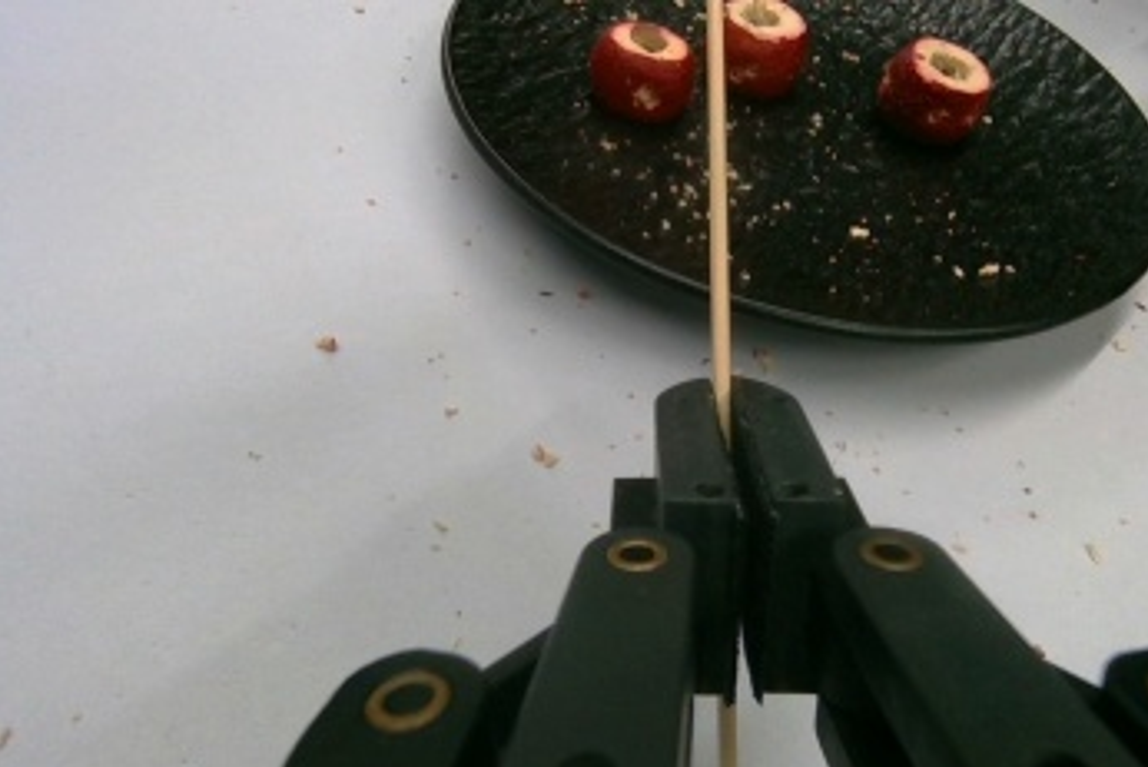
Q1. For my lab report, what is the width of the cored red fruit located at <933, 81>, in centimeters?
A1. 3.1 cm

